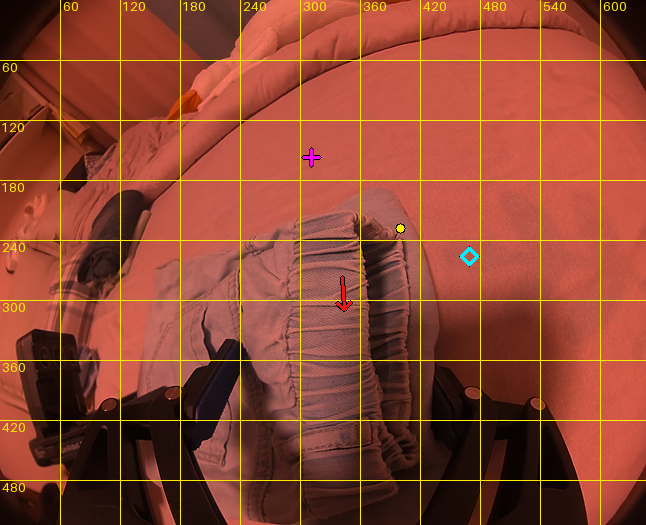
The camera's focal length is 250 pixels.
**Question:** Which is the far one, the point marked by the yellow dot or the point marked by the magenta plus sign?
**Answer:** the point marked by the magenta plus sign

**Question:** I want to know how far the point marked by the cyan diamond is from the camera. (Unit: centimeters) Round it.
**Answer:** 11 centimetres

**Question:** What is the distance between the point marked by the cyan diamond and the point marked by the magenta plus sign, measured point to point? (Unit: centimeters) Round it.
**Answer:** 17 centimetres

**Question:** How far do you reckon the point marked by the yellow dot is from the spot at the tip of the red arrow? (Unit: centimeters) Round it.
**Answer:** 6 centimetres

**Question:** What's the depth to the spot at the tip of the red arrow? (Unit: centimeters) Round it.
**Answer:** 9 centimetres

